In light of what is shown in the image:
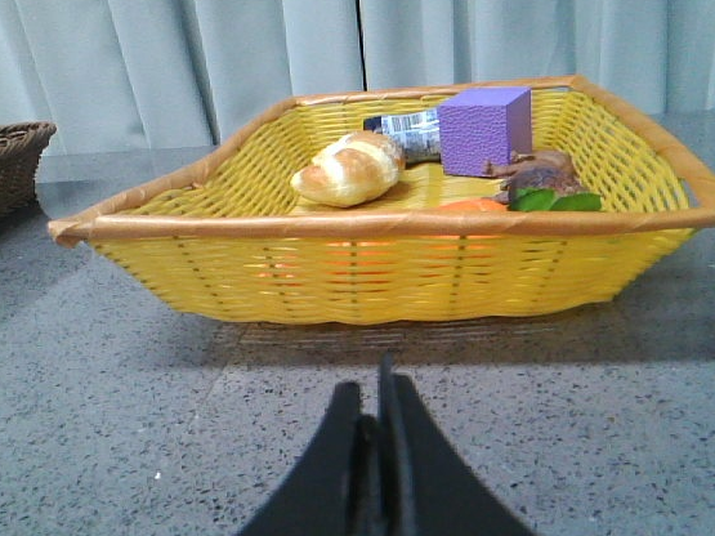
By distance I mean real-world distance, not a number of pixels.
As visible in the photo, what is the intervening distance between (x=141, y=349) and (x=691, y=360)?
0.881 ft

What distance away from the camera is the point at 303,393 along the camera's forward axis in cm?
28.8

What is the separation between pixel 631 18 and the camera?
0.667 metres

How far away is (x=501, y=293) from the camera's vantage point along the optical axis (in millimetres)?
279

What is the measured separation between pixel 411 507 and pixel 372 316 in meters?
0.221

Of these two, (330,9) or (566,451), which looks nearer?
(566,451)

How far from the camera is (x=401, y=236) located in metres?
0.256

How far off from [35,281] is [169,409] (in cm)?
21.5

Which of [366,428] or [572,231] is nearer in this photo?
[366,428]

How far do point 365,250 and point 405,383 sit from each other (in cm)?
15.5

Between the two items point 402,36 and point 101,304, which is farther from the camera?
point 402,36

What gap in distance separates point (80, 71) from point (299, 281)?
630 millimetres

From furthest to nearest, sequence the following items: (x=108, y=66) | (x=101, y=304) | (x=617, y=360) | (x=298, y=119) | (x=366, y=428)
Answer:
(x=108, y=66) → (x=298, y=119) → (x=101, y=304) → (x=617, y=360) → (x=366, y=428)

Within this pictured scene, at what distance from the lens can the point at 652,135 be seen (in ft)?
1.158

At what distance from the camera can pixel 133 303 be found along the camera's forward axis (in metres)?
0.395

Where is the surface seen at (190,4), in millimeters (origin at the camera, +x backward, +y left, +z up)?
(-737, 194, 306)

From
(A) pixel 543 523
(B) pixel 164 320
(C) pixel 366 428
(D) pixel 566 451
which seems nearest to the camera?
(C) pixel 366 428

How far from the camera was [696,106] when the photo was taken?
70.4cm

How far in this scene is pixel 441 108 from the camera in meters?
0.513

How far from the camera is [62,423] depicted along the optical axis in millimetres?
289

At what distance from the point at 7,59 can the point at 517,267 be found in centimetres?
76.0

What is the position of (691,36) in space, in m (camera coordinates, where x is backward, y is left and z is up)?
(-0.682, -0.360, 0.250)

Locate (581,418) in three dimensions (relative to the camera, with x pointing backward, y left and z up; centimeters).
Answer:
(-25.4, -8.9, -5.9)
